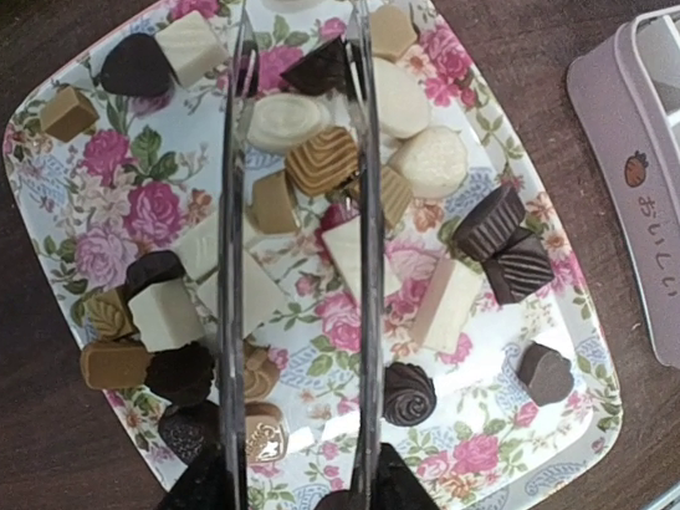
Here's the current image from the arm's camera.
Please say whether the flowered tray at <110, 197> lies to the right of the robot's hand.
no
Could you tell me how far to the left or right the tan chocolate at <67, 115> is from the fingers? A rough figure will do.
left: 11 centimeters
What's the depth to the tan chocolate at <67, 115>? A rough figure will do.
17 centimeters
how far forward along the gripper's axis is the flowered tray at <110, 197> relative to the finger tips
A rough figure will do.
11 centimeters
